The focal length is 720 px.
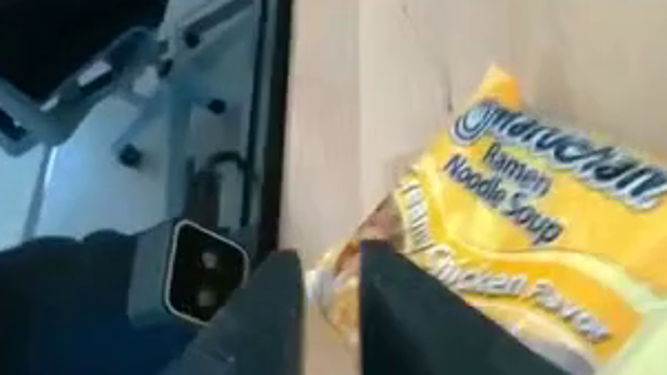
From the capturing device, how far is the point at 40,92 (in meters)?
1.291

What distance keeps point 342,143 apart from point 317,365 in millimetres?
107

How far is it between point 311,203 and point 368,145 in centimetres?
3.9

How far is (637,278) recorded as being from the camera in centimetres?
18.6

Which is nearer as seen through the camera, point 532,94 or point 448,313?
point 448,313

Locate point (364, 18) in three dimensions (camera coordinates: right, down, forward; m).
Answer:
(0.015, -0.089, 0.379)

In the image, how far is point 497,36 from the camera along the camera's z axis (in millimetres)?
319

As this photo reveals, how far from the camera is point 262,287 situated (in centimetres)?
8.7

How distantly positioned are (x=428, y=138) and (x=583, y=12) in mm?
80

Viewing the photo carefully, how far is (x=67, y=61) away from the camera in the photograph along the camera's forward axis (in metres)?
1.267

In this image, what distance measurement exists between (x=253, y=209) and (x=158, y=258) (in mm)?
70

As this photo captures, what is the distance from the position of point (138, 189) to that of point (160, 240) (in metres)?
1.416

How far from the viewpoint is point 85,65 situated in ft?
4.294

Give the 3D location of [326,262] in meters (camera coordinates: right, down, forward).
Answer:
(-0.004, 0.031, 0.305)

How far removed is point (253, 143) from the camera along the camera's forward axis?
1.250 feet

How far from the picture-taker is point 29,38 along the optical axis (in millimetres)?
1168

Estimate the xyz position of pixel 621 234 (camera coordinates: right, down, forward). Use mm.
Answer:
(74, 12, 197)

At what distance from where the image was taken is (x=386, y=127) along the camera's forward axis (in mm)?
335

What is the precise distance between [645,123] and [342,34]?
0.171 m
